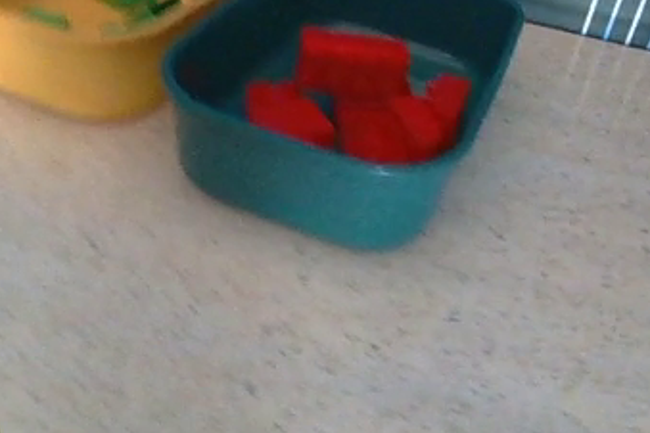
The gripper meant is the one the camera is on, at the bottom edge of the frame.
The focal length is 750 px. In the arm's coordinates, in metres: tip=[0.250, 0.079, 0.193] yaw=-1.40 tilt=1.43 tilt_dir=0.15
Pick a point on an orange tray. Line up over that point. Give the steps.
Orange tray: at (27, 25)
Where the gripper would land: below the picture
Offset right in the picture ≈ -0.158 m
Offset up in the picture ≈ 0.301 m
Picture right, in the arm's axes = (cos(yaw), sin(yaw)) = (cos(-1.40), sin(-1.40)) = (0.170, -0.985)
Picture up, in the arm's axes = (-sin(yaw), cos(yaw)) = (0.985, 0.170)
Move = offset right × picture right + offset up × picture up = -0.158 × (0.170, -0.985) + 0.301 × (0.985, 0.170) = (0.270, 0.207) m
Target = tip + move = (0.250, 0.079) + (0.270, 0.207) = (0.520, 0.286) m
Length of the move = √(0.270² + 0.207²) = 0.340 m
Lined up before the move (within 0.02 m)? 0.340 ≥ 0.02, so no
